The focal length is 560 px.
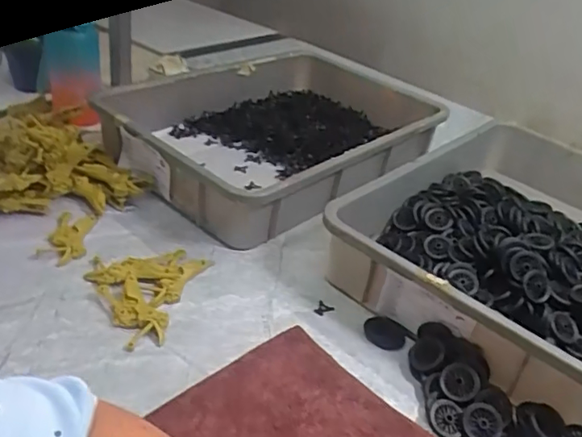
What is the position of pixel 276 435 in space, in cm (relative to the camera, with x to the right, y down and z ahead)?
(-1.3, 19.9, 51.6)

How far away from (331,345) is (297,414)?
4.35 inches

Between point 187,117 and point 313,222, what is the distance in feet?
1.260

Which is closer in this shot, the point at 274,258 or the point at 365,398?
the point at 365,398

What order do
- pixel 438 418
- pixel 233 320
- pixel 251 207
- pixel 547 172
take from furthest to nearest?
pixel 547 172 → pixel 251 207 → pixel 233 320 → pixel 438 418

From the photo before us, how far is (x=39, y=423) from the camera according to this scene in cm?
32.7

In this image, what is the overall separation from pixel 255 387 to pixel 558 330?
36.1 centimetres

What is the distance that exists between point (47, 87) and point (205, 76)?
29.0 cm

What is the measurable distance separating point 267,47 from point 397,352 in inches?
47.05

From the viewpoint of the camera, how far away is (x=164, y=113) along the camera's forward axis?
1058 mm

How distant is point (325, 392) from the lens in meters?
0.565

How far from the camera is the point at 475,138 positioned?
95.0 cm

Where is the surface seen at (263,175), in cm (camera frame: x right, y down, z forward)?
(-4.8, -7.4, 97.0)

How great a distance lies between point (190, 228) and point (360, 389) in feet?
1.128

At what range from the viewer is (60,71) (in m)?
0.988

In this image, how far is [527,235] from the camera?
74.3cm

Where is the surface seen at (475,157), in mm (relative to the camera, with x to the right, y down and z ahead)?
(318, -105, 972)

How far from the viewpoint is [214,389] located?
1.805 ft

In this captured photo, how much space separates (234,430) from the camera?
0.515m

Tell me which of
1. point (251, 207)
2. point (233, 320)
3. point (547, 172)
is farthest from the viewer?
point (547, 172)

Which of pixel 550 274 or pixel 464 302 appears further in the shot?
pixel 550 274

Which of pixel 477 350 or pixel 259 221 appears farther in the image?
pixel 259 221

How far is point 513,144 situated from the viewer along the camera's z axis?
3.342 ft
